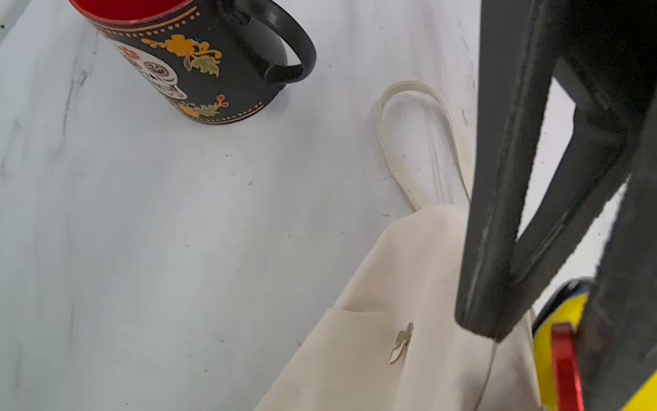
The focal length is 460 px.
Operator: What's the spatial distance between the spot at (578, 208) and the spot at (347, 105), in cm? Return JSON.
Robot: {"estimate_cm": 30.5}
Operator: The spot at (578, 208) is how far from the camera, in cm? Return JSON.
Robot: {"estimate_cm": 10.3}
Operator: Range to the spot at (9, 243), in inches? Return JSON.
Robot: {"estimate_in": 16.7}
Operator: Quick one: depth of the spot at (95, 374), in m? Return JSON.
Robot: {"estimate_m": 0.369}
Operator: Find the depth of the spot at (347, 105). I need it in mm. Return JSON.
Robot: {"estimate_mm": 395}
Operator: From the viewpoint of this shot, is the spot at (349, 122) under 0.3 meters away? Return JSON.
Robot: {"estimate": false}
